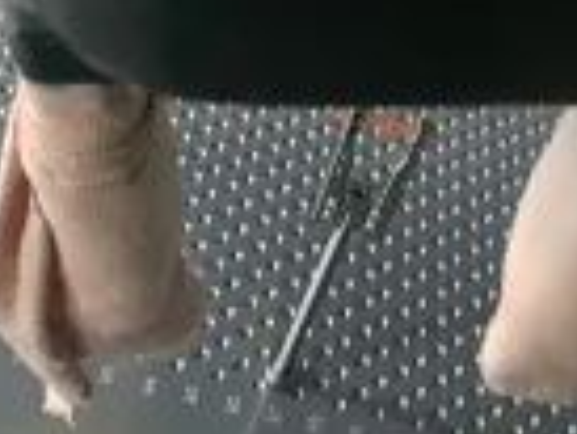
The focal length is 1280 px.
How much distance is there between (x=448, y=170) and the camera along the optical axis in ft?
2.48

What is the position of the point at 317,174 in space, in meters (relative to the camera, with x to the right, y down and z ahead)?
(0.017, -0.024, 0.720)

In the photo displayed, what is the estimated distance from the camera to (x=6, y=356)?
575mm

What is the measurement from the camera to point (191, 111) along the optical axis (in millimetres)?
729

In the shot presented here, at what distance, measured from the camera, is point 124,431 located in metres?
0.56

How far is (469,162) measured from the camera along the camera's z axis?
0.77 m

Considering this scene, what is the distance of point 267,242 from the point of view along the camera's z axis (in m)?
0.67

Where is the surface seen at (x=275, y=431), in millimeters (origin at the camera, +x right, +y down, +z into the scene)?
(-6, 99, 586)

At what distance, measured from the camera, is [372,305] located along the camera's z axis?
66.1 centimetres

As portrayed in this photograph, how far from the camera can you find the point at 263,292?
0.65 meters

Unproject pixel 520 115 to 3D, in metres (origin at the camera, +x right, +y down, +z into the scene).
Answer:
(0.147, -0.064, 0.815)

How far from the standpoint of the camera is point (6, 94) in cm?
69.8
